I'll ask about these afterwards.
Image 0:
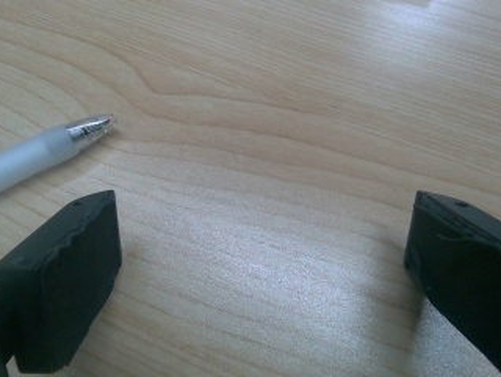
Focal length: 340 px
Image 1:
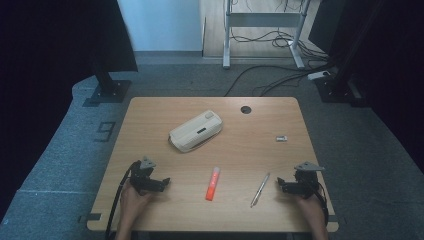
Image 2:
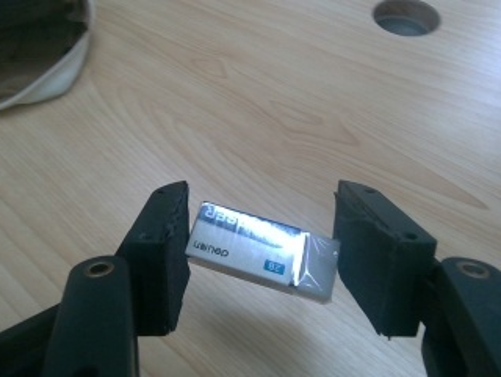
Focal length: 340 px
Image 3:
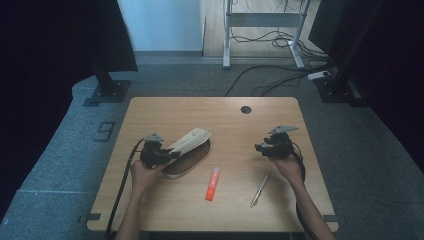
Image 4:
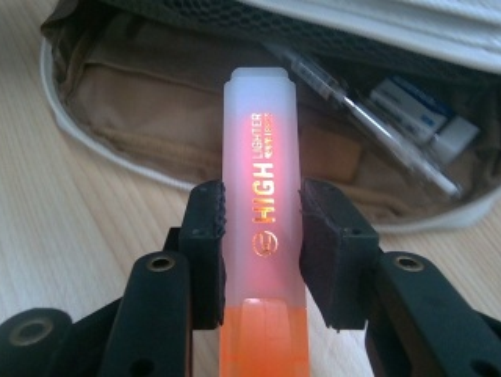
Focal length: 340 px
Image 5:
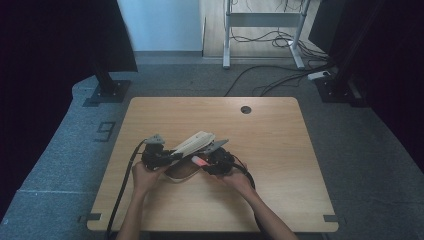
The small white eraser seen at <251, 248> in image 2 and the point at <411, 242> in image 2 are 0.034 meters apart.
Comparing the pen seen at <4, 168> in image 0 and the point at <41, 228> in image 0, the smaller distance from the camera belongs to the point at <41, 228> in image 0.
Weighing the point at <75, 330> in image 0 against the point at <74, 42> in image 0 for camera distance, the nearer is the point at <75, 330> in image 0.
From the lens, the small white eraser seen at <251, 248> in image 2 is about 0.081 meters away.
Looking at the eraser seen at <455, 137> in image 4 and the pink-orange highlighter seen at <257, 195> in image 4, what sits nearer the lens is the pink-orange highlighter.
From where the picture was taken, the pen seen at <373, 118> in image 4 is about 0.145 meters away.
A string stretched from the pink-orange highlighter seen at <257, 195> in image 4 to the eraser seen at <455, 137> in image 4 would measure 0.098 meters.
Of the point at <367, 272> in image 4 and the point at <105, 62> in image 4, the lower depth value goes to the point at <367, 272> in image 4.
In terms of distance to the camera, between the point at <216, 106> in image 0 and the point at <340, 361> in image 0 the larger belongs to the point at <216, 106> in image 0.
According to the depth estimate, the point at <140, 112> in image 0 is 0.126 meters from the camera.
